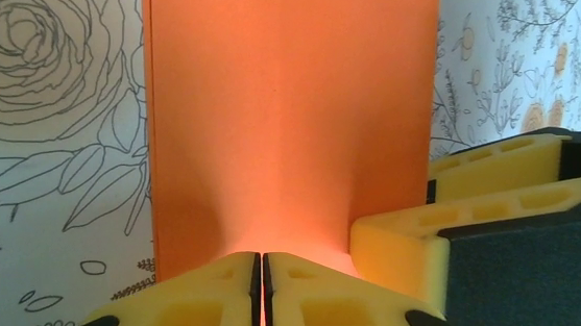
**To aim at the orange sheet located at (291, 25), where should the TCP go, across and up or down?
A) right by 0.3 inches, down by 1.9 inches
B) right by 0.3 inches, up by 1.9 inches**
B

